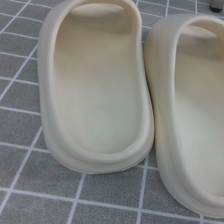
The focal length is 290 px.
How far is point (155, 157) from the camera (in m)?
0.253
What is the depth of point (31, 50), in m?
0.327
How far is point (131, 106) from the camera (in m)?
0.254
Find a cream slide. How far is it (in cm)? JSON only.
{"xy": [211, 116], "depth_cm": 27.7}
